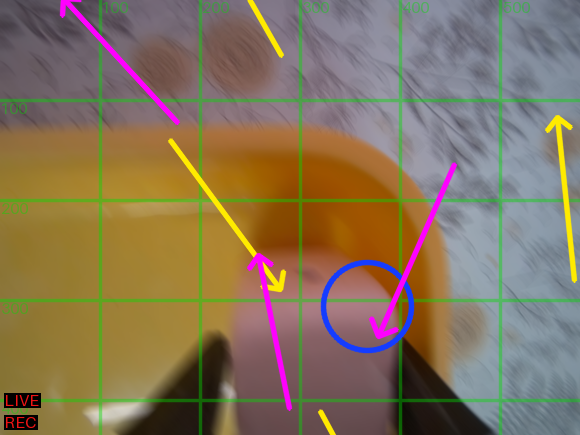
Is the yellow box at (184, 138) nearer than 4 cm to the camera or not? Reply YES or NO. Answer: NO
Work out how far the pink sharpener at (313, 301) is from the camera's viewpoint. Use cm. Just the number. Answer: 7.3
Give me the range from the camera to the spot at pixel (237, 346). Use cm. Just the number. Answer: 7.0
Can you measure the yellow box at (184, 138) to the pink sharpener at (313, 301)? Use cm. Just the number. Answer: 5.7
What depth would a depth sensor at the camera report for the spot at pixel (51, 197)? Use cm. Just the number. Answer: 12.9
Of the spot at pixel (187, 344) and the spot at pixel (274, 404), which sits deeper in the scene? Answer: spot at pixel (187, 344)
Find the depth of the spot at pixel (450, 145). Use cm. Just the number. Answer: 15.2
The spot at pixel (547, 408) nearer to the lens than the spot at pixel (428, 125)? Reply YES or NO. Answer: NO
